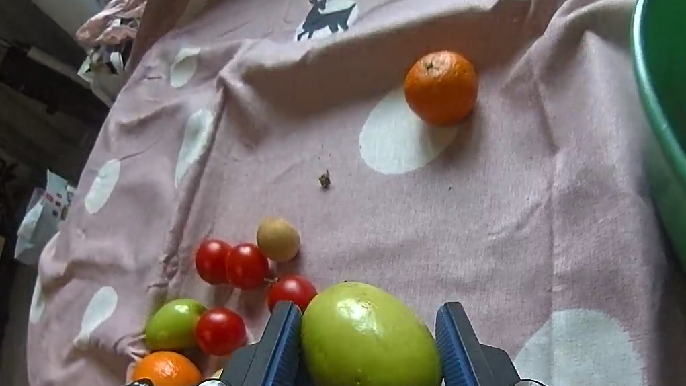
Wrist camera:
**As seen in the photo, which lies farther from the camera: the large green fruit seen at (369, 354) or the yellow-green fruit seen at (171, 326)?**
The yellow-green fruit.

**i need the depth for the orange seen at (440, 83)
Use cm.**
21.6 centimetres.

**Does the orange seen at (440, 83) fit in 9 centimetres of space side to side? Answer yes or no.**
Yes.

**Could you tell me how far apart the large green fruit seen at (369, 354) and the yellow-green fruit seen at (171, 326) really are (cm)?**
18.1 centimetres.

